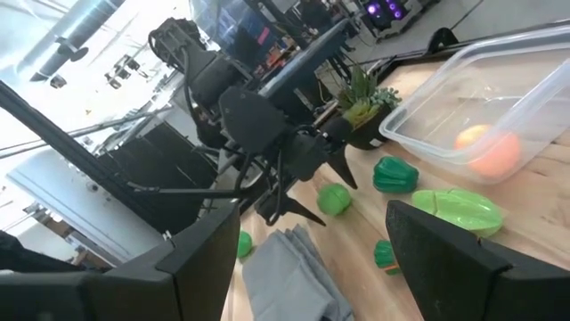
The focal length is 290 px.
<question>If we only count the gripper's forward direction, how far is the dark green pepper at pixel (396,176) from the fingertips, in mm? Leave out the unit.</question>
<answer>229</answer>
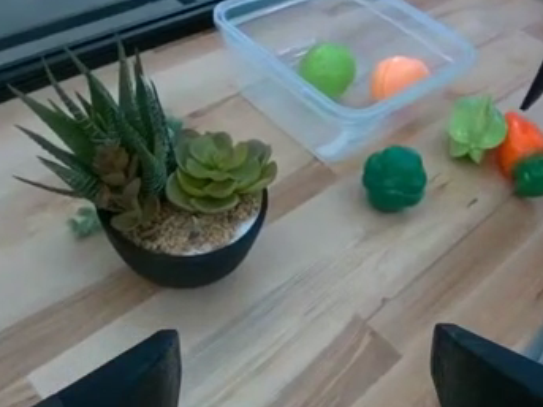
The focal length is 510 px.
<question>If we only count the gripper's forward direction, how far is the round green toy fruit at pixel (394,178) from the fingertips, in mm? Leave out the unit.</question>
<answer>271</answer>
